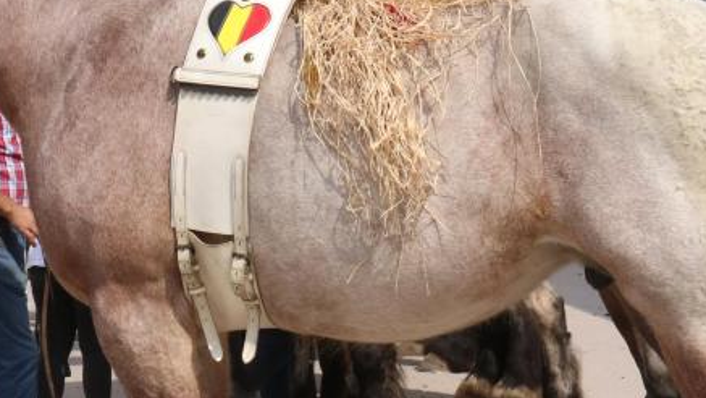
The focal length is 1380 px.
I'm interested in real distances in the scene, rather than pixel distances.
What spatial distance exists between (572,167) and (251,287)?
974 millimetres

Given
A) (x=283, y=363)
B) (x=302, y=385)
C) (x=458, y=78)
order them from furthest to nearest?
(x=302, y=385) → (x=283, y=363) → (x=458, y=78)

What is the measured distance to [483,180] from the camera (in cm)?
369

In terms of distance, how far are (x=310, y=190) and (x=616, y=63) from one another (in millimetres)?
875

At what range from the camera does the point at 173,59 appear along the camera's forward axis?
13.2ft

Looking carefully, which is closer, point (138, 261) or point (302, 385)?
point (138, 261)

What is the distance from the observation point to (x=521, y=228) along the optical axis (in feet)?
12.2

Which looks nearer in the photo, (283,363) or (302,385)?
(283,363)

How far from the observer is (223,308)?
4.02 m

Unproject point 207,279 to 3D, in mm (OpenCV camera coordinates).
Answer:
(-420, 231, 3957)

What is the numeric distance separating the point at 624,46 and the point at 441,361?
22.0ft

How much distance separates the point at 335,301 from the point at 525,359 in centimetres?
479

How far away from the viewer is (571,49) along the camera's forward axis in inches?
144

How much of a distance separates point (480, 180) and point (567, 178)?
229 mm

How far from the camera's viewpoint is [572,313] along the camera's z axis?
13044mm

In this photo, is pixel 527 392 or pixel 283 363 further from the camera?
pixel 527 392

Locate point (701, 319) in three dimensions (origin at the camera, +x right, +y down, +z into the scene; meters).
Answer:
(0.90, 0.31, 3.56)

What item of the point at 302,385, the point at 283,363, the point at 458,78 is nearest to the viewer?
the point at 458,78

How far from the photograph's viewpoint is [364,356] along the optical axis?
21.5ft

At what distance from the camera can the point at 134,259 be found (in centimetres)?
396

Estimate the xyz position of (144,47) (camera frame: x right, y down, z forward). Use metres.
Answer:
(-0.62, -0.45, 4.06)

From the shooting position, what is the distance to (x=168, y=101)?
13.0 feet

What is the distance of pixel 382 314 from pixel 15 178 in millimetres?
3176
